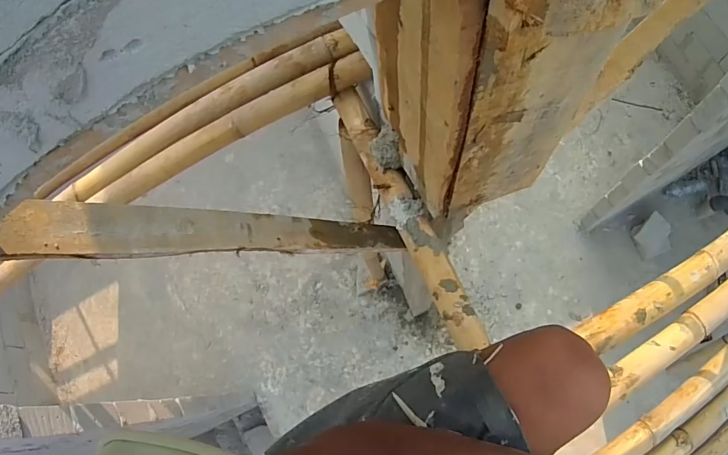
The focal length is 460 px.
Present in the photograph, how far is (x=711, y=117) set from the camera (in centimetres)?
108.7

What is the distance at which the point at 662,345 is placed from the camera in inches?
24.15

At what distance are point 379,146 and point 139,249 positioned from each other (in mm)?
462

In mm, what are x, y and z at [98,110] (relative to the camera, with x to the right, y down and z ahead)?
(-142, -64, 207)

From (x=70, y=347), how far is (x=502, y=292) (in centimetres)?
267.0

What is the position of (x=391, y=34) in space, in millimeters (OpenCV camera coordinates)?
(27, -215, 477)

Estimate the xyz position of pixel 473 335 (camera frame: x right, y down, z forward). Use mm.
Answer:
(174, 172, 703)

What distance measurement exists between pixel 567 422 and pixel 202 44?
36.9cm

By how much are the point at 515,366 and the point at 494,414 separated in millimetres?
42

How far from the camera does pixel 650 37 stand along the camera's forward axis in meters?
0.56

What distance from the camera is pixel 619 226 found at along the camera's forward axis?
2.26m

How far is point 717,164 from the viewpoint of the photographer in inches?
90.33

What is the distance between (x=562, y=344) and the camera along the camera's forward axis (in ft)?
1.12

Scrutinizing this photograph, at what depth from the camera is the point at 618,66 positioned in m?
0.61

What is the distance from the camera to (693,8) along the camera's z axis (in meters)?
0.48

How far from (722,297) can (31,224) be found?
994mm

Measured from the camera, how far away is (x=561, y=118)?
0.53 metres

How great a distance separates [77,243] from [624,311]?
0.75m
